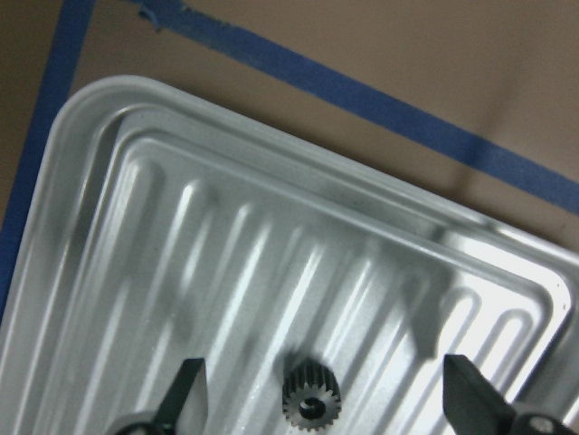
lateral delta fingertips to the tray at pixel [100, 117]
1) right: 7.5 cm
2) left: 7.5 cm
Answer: 2
